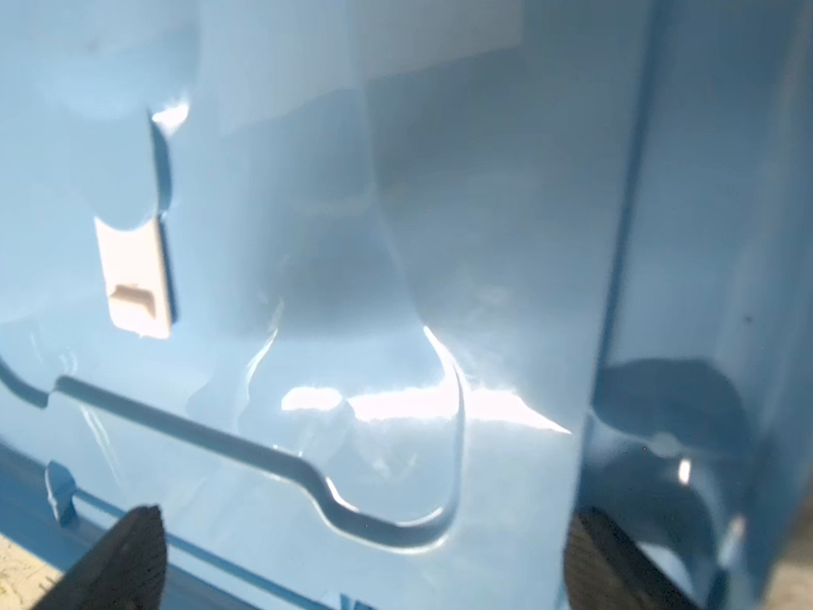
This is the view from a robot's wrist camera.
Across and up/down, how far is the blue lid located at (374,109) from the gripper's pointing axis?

Right by 0.003 metres / up by 0.067 metres.

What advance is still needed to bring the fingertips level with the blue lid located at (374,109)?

Approximately 0.024 metres.

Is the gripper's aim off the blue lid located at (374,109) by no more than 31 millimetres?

No.

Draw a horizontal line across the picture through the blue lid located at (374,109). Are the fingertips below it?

Yes.

